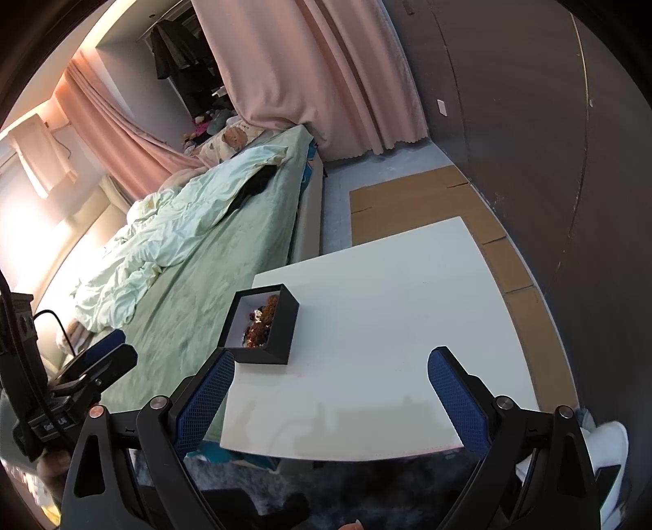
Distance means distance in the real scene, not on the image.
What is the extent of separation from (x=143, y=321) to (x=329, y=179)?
1473mm

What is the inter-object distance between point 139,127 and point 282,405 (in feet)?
7.445

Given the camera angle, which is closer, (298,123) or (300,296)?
(300,296)

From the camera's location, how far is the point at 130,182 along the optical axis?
164.0cm

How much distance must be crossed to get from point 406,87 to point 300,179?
101.1 centimetres

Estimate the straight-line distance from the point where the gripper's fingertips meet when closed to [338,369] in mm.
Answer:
218

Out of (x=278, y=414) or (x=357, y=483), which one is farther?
(x=357, y=483)

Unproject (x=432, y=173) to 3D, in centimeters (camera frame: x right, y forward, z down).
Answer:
(59.8, 127.3, -61.8)

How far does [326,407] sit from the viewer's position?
30.0 cm

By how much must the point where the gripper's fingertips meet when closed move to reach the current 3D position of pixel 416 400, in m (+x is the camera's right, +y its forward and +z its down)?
(0.101, 0.132, 0.105)

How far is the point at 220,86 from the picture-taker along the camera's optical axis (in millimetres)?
1656

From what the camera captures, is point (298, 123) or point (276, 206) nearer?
point (276, 206)

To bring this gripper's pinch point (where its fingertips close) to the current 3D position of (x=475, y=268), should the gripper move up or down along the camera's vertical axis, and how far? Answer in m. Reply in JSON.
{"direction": "up", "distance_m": 0.055}

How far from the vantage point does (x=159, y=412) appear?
0.061 meters

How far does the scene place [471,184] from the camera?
1.096 meters

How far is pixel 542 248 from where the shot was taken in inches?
23.01

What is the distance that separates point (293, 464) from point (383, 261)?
51.4cm

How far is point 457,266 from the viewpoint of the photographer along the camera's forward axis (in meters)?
0.349

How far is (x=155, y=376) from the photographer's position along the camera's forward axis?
470mm

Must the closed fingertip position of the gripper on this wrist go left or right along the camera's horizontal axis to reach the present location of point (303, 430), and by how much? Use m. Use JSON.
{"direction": "left", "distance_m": 0.035}

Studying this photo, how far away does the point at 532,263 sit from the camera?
2.210ft

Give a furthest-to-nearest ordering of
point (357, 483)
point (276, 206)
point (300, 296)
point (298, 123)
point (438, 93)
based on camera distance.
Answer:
point (298, 123), point (438, 93), point (276, 206), point (357, 483), point (300, 296)

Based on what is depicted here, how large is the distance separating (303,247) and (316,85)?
1145mm

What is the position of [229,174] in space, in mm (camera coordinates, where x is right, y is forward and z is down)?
(-394, 875, -419)

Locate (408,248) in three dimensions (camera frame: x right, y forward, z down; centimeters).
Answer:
(13.5, 41.2, -5.4)

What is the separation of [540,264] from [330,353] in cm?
76.4

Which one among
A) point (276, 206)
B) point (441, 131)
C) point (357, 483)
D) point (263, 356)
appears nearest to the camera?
point (263, 356)
